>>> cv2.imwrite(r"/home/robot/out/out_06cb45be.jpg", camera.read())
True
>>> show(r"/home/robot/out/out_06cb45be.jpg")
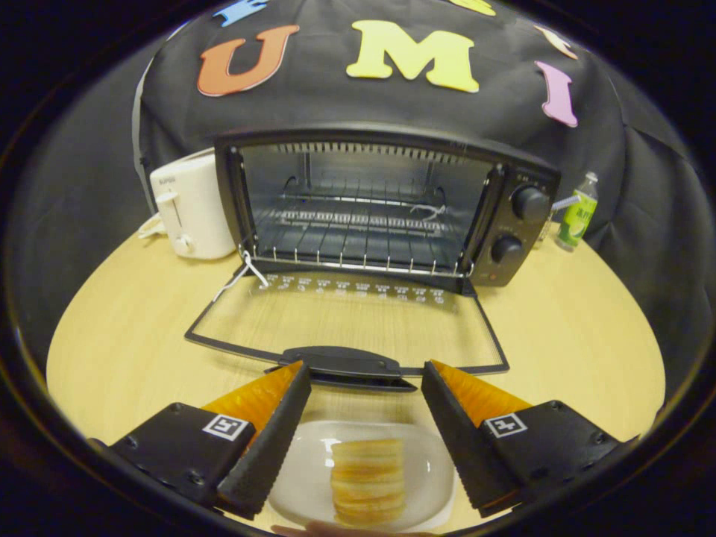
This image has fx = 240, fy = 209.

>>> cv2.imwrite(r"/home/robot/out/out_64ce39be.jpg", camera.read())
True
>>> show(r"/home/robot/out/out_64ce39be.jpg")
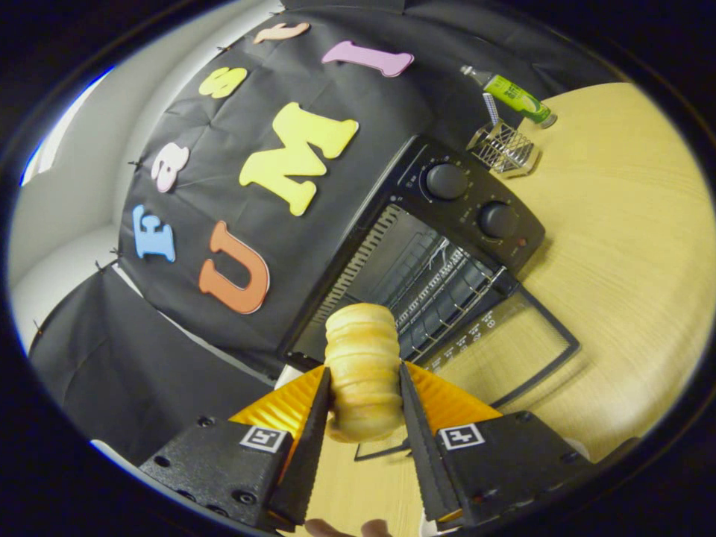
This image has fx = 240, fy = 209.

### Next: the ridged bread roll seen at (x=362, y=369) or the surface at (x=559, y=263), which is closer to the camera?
The ridged bread roll seen at (x=362, y=369).

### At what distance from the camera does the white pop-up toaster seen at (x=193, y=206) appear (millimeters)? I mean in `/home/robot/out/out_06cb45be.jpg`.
It's roughly 224 millimetres from the lens.

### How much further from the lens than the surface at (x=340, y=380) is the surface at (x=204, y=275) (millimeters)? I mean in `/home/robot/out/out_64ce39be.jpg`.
Looks like 709 millimetres.

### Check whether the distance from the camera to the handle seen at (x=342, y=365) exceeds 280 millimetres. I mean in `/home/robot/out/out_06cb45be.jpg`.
no

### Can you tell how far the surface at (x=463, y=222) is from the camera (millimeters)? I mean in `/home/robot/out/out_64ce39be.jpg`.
Maybe 187 millimetres.

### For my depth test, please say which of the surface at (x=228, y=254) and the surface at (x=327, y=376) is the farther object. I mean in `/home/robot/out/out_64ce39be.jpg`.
Farther: the surface at (x=228, y=254)

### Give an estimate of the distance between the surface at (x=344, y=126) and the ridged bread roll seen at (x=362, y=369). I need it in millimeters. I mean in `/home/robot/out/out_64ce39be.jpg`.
I get 696 millimetres.

